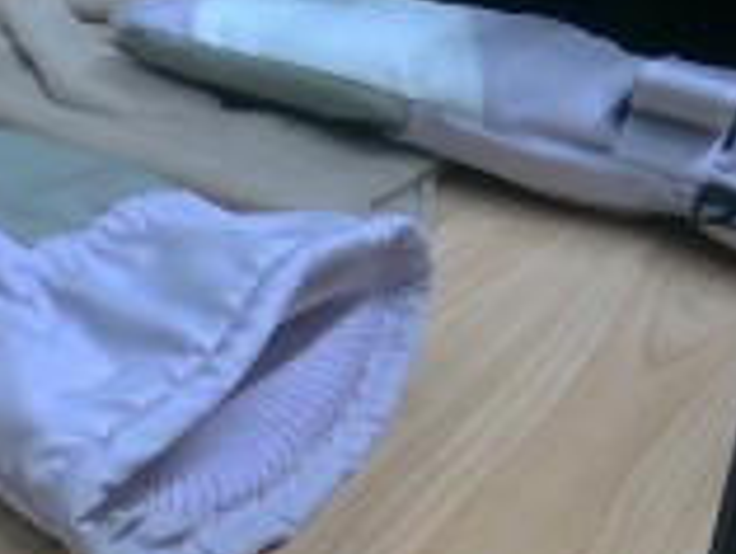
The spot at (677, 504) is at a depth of 22 cm.
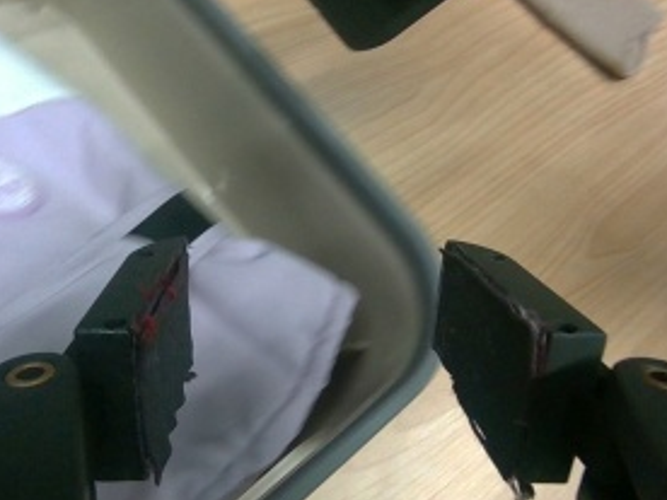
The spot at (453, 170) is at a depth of 29 cm.
